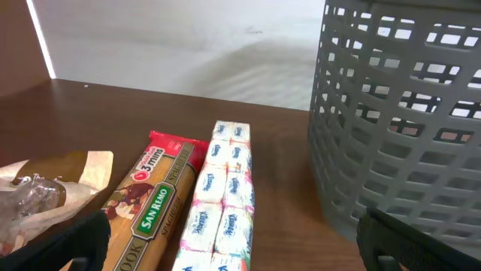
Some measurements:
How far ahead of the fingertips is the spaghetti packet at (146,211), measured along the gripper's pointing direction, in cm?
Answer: 12.9 cm
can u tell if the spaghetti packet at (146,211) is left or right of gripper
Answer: left
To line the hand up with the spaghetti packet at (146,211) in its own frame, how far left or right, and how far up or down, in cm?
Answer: left 10.0 cm, down 11.6 cm
